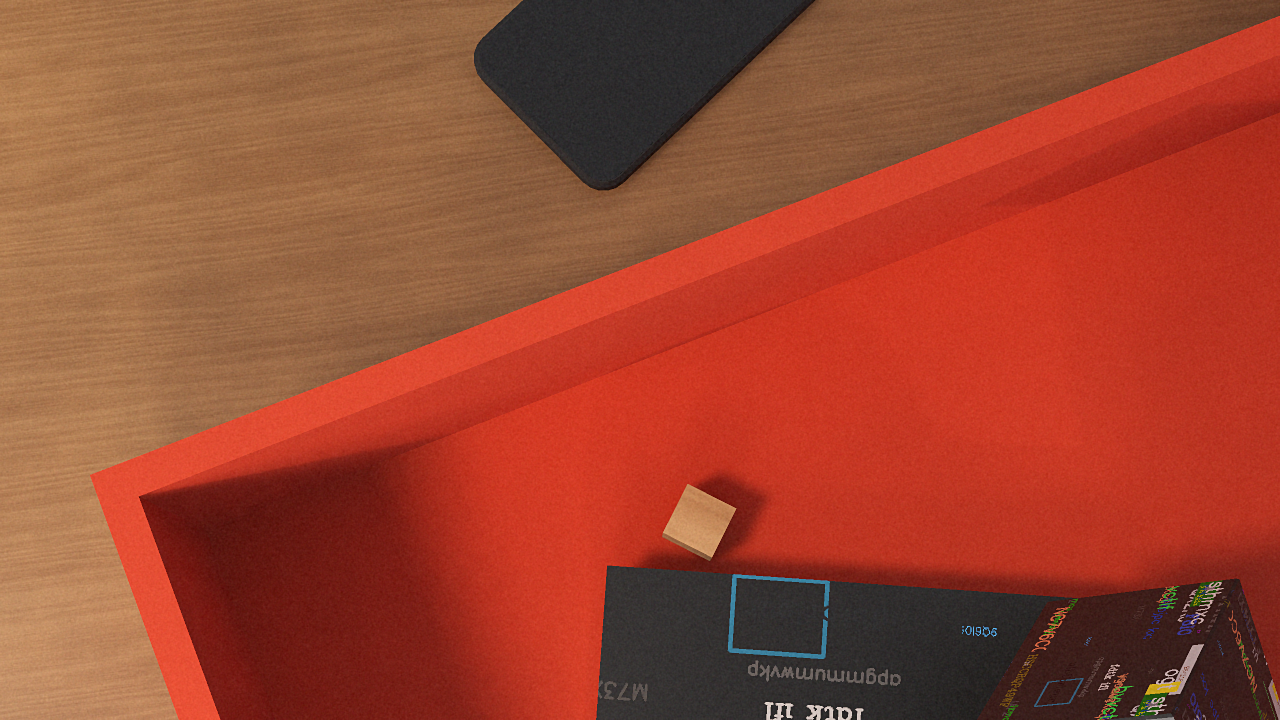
* **width across the cube seen at (698, 522):** 1.8 cm
* **distance from camera to the cube seen at (698, 522):** 79.6 cm
